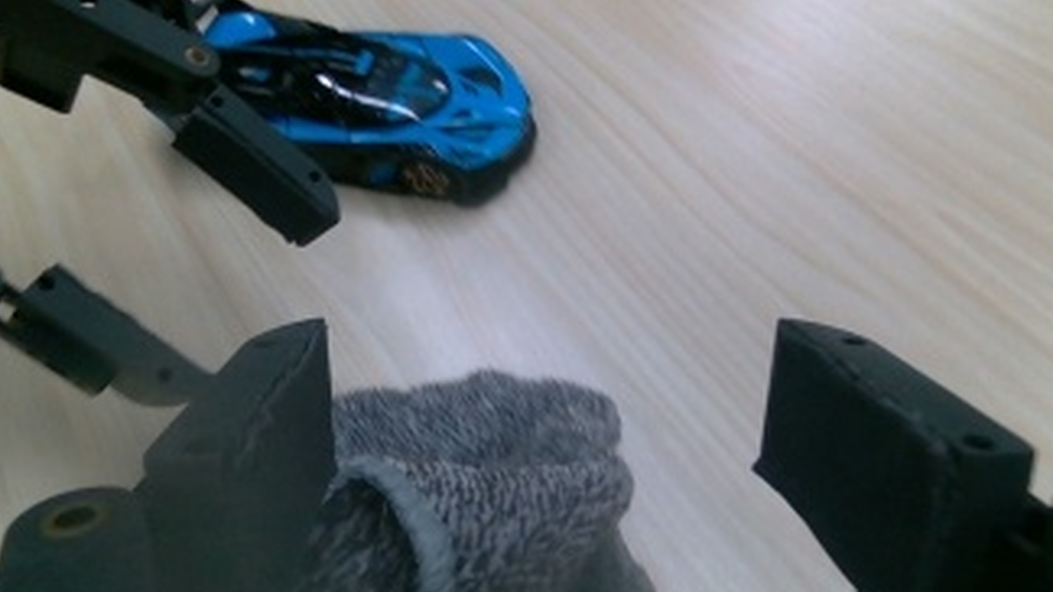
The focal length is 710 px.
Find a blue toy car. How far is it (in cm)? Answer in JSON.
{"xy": [398, 105], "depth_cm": 26.4}
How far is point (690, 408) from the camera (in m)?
0.22
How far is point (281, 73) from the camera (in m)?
0.27
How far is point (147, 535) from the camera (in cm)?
6.2
